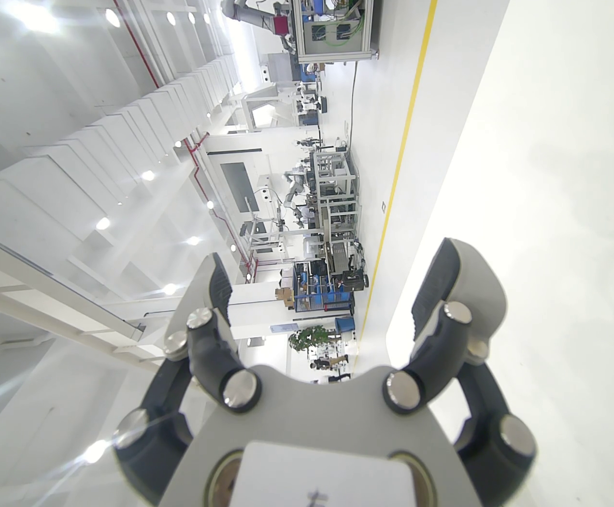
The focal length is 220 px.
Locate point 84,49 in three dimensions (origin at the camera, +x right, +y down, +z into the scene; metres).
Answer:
(-3.087, -2.862, 3.023)

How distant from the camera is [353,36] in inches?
84.99

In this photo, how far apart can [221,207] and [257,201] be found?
991 mm

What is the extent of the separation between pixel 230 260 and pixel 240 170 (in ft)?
8.875

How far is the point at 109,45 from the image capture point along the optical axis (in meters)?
3.307

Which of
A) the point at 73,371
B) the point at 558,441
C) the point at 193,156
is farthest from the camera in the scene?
the point at 193,156

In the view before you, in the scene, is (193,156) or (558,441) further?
(193,156)

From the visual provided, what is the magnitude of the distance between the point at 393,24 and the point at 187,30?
195.02 inches

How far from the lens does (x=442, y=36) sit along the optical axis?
49.25 inches

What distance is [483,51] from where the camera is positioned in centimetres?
97.2

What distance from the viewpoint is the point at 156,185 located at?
4.405m

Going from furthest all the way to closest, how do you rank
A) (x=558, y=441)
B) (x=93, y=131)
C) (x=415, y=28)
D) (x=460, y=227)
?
(x=93, y=131) > (x=415, y=28) > (x=460, y=227) > (x=558, y=441)

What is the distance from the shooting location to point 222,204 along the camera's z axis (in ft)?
20.525

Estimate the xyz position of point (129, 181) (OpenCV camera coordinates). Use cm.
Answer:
(-257.0, -106.8, 331.3)

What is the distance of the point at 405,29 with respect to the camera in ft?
5.333

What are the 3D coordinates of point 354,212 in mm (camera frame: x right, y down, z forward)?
(951, -820, 4090)

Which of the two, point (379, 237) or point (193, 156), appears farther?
point (193, 156)

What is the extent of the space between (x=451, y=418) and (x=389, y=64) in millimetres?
2849

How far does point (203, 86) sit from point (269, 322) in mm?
5546

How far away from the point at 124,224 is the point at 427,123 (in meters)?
4.742

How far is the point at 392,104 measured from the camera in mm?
2086

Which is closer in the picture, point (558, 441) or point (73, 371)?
point (558, 441)

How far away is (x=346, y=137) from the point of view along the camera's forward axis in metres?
4.129
